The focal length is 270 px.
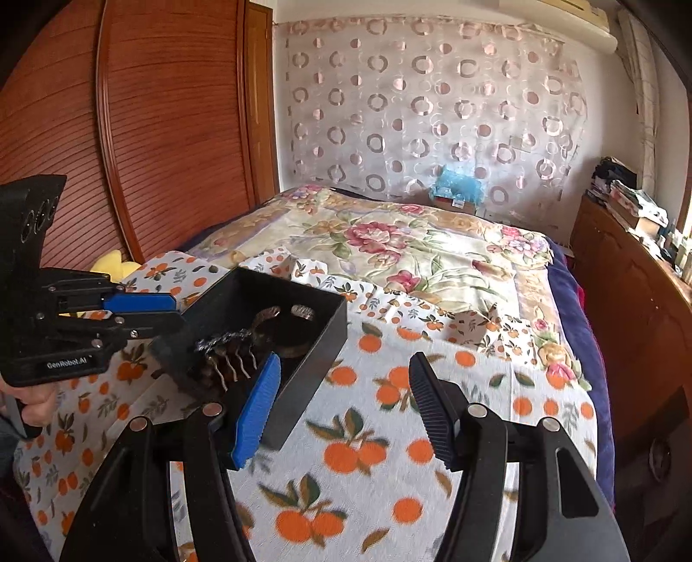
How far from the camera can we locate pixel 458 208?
1557mm

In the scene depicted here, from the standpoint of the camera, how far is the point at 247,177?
47.24 inches

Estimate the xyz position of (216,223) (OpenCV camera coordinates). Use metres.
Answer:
(-0.595, -0.318, 1.113)

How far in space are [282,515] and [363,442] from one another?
3.27 inches

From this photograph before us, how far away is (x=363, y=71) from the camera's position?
141.6 centimetres

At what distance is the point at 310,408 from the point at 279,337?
0.078 m

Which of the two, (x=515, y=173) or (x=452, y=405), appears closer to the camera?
(x=452, y=405)

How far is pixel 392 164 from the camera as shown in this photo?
179.6cm

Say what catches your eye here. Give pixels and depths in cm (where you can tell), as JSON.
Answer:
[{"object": "orange-print cloth", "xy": [388, 426], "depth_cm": 18.5}, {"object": "silver bangle", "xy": [268, 320]}, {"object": "black open jewelry box", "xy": [316, 346], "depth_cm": 18.3}]

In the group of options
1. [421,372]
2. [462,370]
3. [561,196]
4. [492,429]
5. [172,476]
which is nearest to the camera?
[492,429]

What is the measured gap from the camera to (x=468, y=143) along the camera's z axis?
1500 mm

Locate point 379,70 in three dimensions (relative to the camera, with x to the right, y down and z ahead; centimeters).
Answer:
(24.4, -155.0, 137.7)

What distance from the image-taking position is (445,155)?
1.618 metres

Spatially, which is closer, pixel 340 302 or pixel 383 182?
pixel 340 302

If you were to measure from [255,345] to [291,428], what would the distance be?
85mm

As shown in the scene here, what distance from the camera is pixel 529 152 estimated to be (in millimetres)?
1296

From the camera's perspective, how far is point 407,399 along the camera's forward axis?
20.3 cm

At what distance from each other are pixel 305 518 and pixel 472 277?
2.762ft
